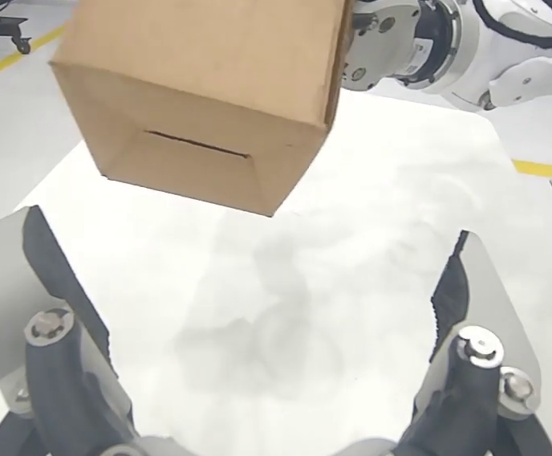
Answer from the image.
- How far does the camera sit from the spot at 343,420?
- 280 mm
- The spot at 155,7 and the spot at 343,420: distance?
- 280 mm
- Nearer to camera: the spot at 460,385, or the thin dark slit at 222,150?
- the spot at 460,385
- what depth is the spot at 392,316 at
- 350 mm
